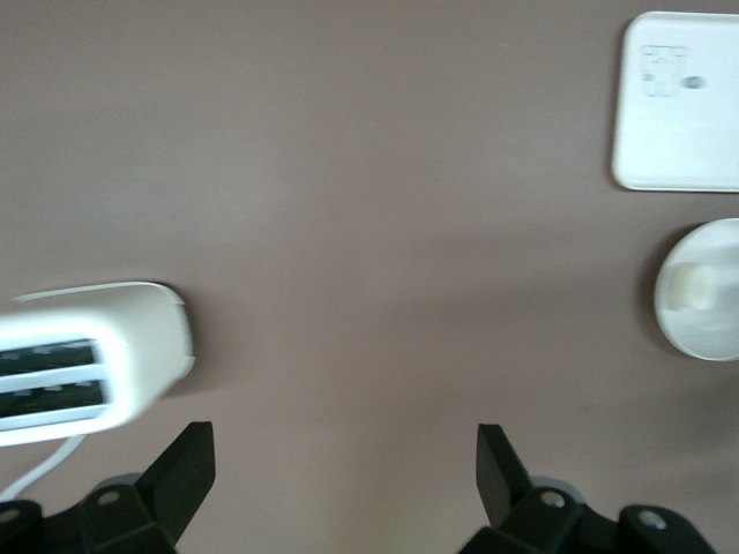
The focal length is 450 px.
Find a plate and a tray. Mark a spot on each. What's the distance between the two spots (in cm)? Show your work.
Plate: at (716, 329), depth ≈ 63.3 cm
Tray: at (681, 104), depth ≈ 58.9 cm
Gap across the image ≈ 31.4 cm
Depth gap = 63.3 − 58.9 = 4.4 cm
Distance = √(gap across the image² + depth gap²) = √(31.4² + 4.4²) = 31.7 cm
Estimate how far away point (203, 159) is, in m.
0.554
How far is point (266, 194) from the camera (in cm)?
56.7
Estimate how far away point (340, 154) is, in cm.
56.7
